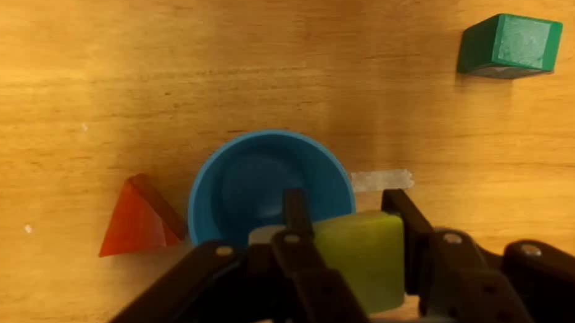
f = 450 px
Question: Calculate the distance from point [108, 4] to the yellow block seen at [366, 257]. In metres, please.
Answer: 0.235 m.

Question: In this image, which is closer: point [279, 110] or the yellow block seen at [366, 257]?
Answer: The yellow block seen at [366, 257].

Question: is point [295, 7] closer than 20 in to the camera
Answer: Yes.

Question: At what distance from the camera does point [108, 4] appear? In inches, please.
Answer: 11.3 in.

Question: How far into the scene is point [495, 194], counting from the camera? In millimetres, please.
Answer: 309 mm.

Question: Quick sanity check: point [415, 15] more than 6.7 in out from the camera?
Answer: Yes.

